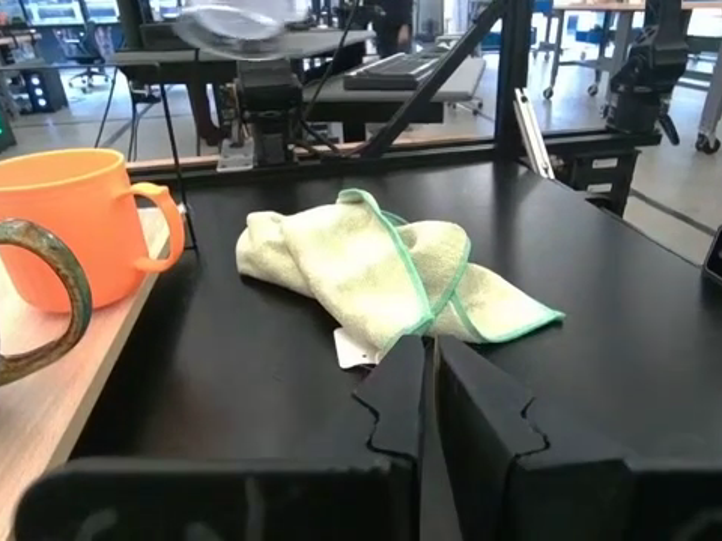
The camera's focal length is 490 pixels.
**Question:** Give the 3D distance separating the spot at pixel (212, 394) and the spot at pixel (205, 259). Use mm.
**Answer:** 205 mm

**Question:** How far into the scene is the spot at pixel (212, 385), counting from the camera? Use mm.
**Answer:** 324 mm

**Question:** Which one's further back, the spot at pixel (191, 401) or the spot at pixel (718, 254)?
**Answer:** The spot at pixel (718, 254)

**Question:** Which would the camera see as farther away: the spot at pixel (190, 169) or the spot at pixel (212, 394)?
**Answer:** The spot at pixel (190, 169)

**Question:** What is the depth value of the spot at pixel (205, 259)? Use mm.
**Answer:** 490 mm

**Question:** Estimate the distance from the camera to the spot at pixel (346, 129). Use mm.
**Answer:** 1039 mm

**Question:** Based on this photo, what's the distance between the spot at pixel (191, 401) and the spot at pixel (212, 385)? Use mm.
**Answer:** 17 mm

